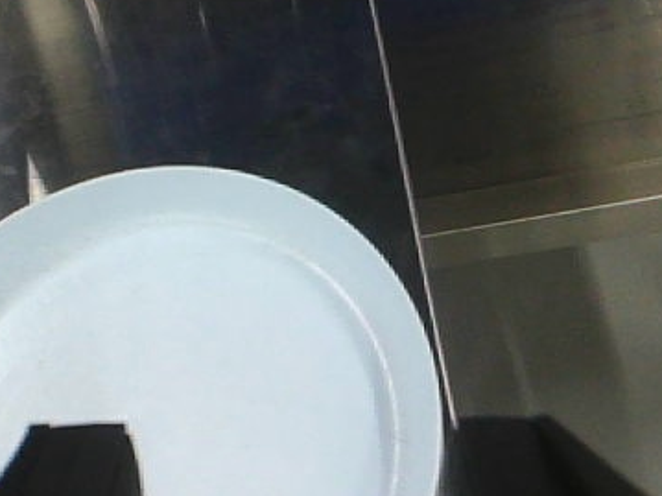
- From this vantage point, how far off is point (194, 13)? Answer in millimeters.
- 391 mm
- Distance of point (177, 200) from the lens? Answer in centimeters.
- 32.1 cm
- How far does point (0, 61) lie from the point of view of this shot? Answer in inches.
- 15.5 in
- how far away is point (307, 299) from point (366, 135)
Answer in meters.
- 0.074 m
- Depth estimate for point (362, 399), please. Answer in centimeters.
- 27.8 cm
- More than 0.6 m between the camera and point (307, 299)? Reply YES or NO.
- NO
